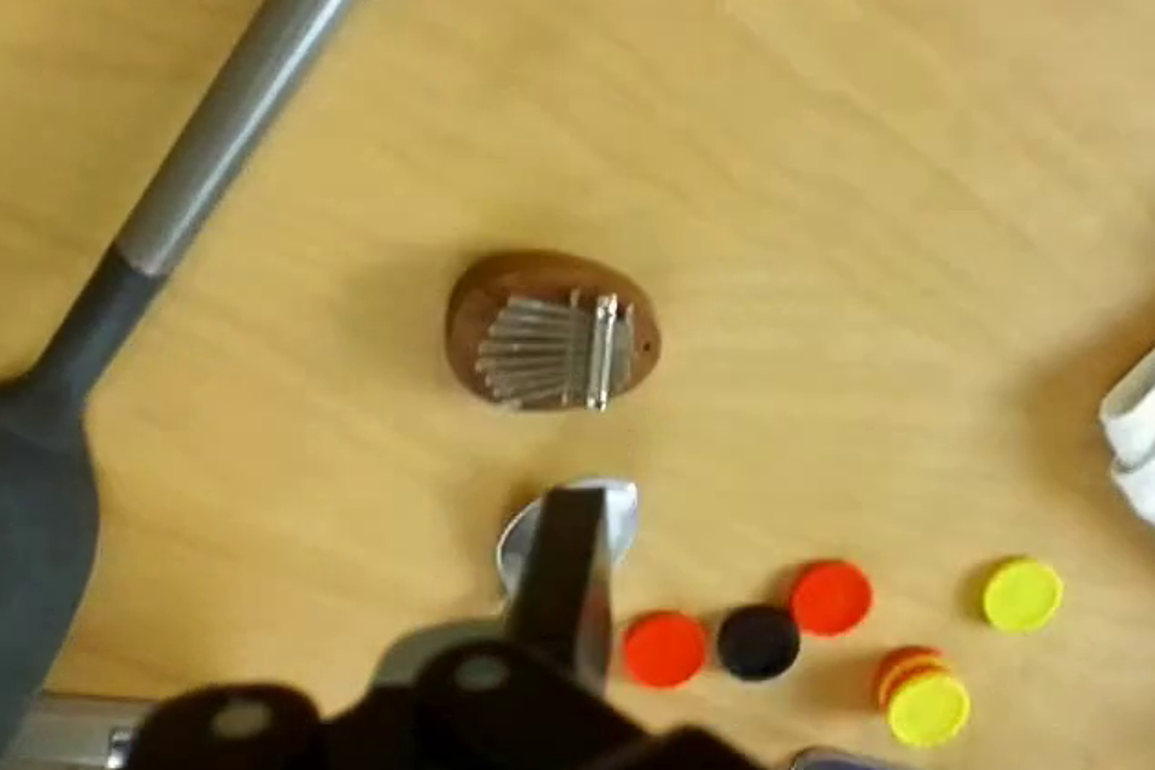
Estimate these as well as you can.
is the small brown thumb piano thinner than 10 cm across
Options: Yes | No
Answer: Yes
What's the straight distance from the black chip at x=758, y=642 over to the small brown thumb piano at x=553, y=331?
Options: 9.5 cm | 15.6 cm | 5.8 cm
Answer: 15.6 cm
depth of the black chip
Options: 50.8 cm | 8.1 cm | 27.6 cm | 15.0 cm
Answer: 50.8 cm
